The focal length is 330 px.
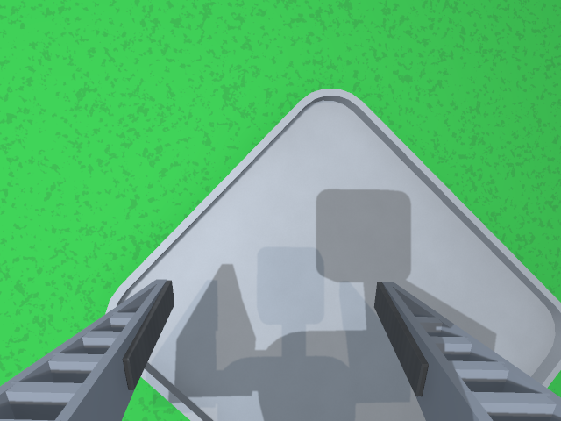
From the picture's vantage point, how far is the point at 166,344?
0.687ft

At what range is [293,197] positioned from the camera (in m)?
0.228

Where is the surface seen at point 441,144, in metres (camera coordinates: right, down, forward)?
(0.119, -0.049, 0.252)

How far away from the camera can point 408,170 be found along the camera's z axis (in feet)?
0.799

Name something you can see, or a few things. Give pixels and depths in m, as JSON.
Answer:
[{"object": "tray", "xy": [317, 273], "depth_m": 0.229}]

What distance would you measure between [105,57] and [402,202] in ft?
0.744

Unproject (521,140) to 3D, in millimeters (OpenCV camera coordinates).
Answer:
(185, -53, 264)

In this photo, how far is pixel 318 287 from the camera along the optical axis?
0.751ft

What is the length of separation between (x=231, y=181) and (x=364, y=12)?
160 mm

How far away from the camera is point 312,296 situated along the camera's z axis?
22.8cm

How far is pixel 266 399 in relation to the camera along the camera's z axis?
0.721ft

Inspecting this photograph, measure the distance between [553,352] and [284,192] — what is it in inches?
9.19

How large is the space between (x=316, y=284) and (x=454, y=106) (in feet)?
0.554

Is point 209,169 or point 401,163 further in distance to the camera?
point 401,163

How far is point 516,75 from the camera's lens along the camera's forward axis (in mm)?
265

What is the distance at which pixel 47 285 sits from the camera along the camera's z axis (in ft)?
0.659

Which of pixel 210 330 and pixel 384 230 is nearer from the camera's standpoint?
pixel 210 330
